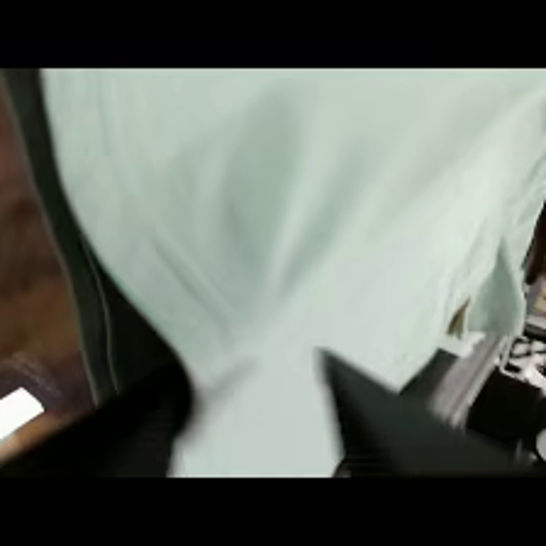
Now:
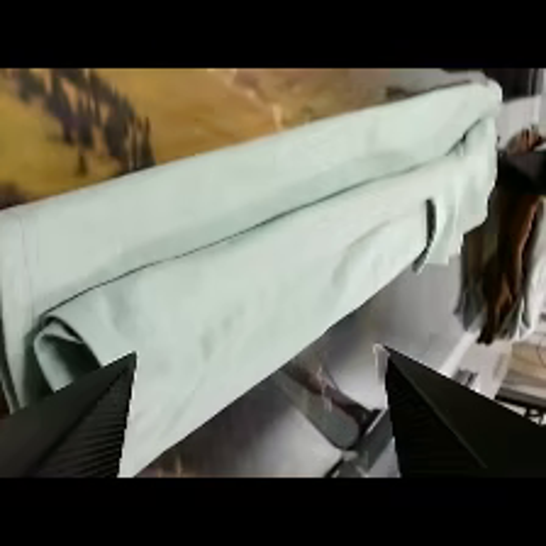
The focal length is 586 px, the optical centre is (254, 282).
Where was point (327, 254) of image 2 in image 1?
[459, 197]
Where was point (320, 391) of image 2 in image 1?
on the gripper
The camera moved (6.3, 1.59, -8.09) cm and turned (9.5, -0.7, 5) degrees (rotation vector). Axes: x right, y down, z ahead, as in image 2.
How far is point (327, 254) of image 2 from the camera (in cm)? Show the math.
In image 1: (459, 197)
Lens distortion: small
Without the rotation = (459, 197) rotated by (-9.5, 0.7, -5) degrees = (461, 277)
Disparity in x = 461 − 327 = 134 px
Pixels from centre = 461 − 254 = 207 px
Depth = (focal length × move right − pixels from centre × move ahead) / disparity = (586 × 6.3 − 207 × (-8.09)) / 134 = (3691.8 − (-1674.63)) / 134 = 5366.43 / 134 = 40.0 cm
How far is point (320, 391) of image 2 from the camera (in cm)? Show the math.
In image 1: it moves with the camera, so can't triangulate
Depth by eye ≈ 14.9 cm
